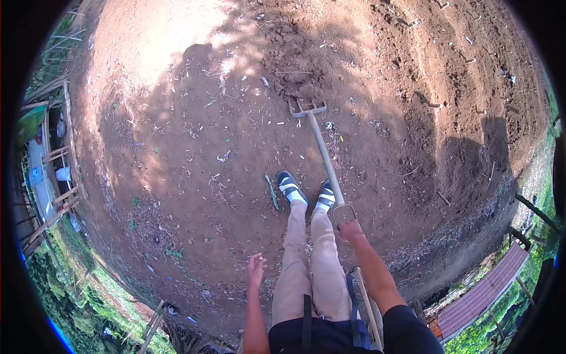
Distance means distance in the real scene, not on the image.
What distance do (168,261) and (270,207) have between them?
1307mm

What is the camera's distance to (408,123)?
0.886 m

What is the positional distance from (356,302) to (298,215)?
1.907 feet

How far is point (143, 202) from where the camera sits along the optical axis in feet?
3.921

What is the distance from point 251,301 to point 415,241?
4.997ft

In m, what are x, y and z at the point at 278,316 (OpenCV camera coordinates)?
(-0.038, 0.449, 0.460)

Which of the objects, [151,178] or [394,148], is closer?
[394,148]

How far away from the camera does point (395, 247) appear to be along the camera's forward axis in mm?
1280

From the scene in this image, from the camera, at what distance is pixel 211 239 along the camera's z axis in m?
1.269

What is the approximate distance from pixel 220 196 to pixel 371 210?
3.311ft

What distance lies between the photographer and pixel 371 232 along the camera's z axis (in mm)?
1165

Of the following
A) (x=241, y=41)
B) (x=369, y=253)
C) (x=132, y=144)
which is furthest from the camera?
(x=132, y=144)

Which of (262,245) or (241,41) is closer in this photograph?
(241,41)

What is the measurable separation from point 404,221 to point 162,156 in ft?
5.913

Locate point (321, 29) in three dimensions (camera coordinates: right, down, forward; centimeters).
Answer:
(18.2, -86.7, 77.4)

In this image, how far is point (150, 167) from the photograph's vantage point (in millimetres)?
1053

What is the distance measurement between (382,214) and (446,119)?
0.850m

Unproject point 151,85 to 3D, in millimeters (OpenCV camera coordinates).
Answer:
(-987, -658, 873)

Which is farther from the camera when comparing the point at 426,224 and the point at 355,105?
the point at 426,224

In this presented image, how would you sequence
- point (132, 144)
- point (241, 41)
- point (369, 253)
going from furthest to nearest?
point (132, 144)
point (241, 41)
point (369, 253)

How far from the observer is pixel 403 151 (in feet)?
3.073

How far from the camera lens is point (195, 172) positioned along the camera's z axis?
110.4 cm

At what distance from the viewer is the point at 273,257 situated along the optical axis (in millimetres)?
1347
